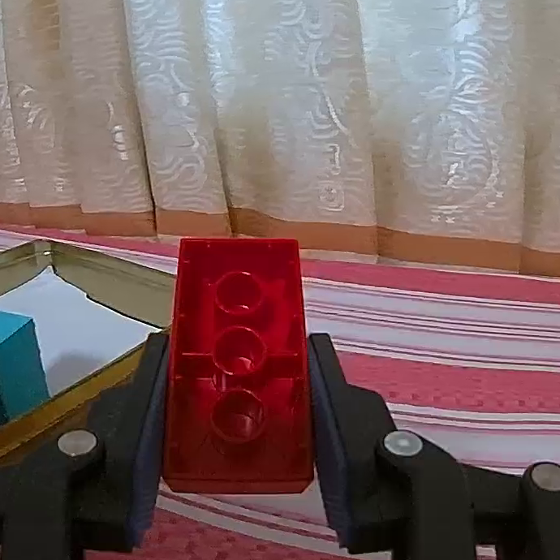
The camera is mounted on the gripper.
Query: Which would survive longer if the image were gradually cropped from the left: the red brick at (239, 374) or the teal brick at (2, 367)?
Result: The red brick.
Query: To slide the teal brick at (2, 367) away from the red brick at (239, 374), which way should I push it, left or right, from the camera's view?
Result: Left.
